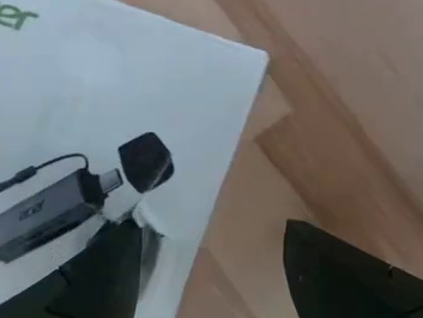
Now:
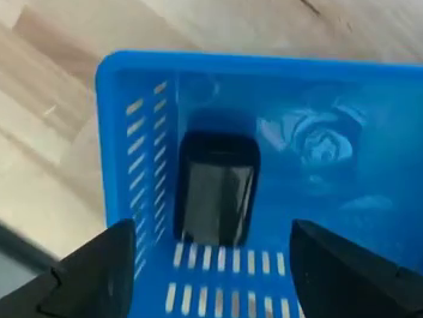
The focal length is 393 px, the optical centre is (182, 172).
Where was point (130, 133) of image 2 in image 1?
out of view
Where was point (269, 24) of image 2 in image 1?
out of view
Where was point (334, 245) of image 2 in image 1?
on the gripper
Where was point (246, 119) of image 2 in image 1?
out of view
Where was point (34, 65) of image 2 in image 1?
out of view
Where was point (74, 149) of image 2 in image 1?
out of view
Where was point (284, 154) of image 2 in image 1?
out of view
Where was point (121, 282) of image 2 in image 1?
on the gripper
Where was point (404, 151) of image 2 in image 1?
out of view
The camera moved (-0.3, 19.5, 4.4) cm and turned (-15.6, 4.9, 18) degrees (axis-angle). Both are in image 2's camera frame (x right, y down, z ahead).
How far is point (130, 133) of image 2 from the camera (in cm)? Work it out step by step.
Same point in image 1: out of view, so can't triangulate
Depth by eye: about 13.4 cm
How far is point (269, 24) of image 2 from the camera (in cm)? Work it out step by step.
Same point in image 1: out of view, so can't triangulate
Depth by eye: about 15.4 cm
